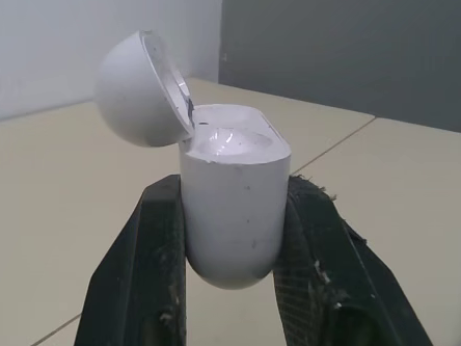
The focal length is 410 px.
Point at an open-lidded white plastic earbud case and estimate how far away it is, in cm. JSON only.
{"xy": [235, 157], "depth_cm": 7.0}
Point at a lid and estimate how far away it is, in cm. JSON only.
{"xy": [142, 95], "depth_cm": 6.9}
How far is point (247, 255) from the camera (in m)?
0.074
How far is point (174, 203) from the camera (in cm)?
7.7
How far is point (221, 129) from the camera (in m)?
0.076
